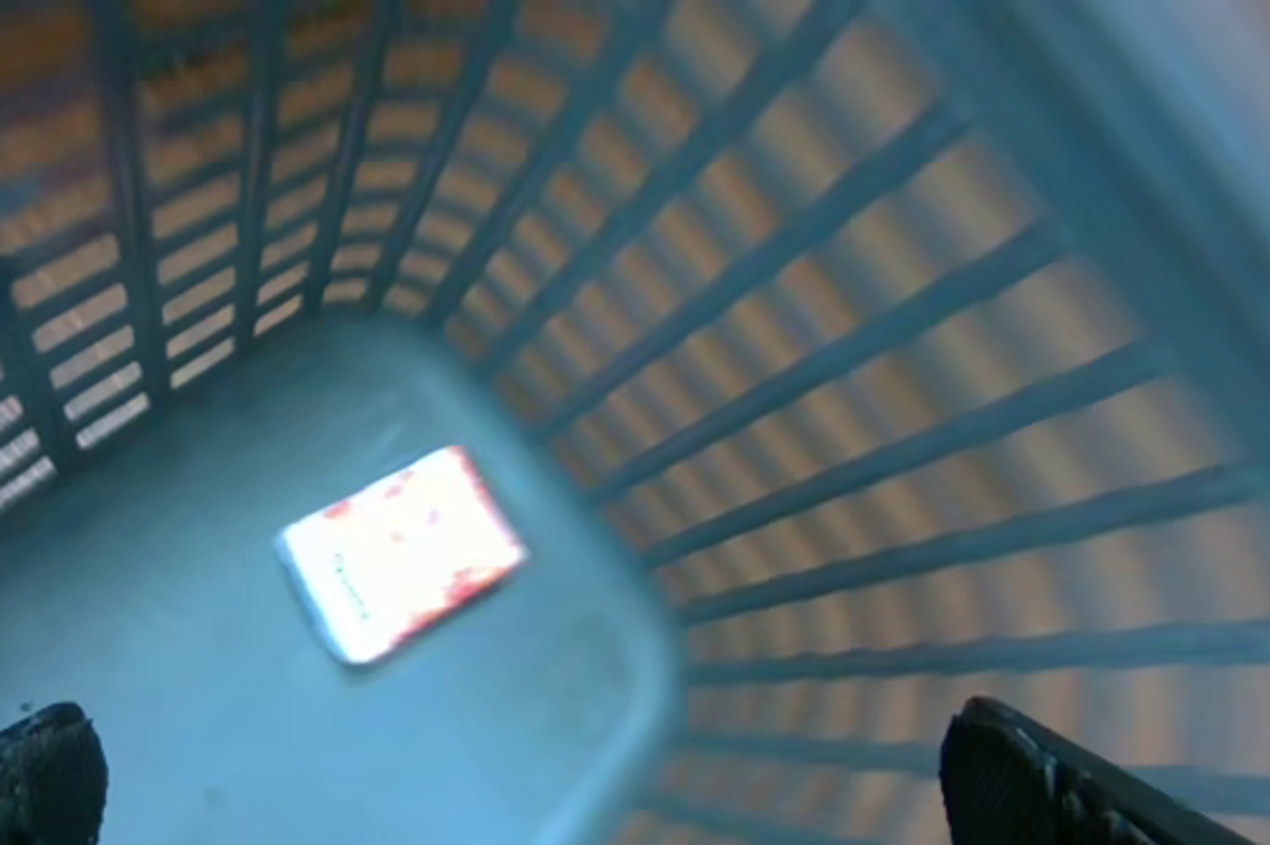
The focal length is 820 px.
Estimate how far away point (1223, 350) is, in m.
0.16
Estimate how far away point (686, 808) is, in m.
0.28
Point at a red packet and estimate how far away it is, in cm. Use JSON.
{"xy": [406, 547], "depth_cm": 29.6}
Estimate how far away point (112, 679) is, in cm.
26.1
